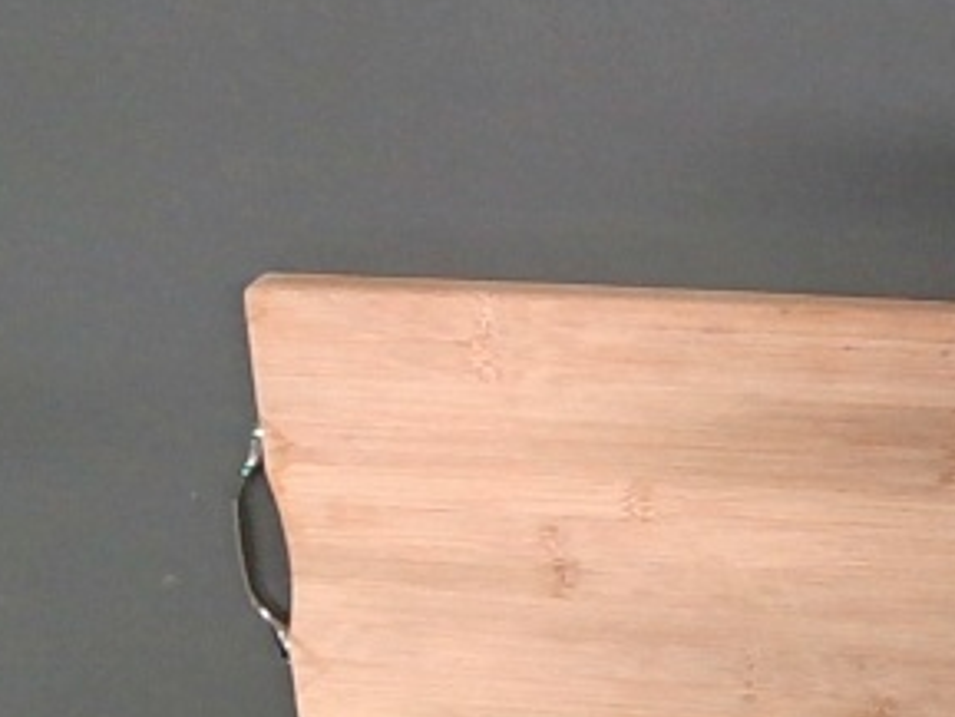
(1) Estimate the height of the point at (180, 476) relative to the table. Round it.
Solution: 0.00 m
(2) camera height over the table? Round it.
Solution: 0.45 m
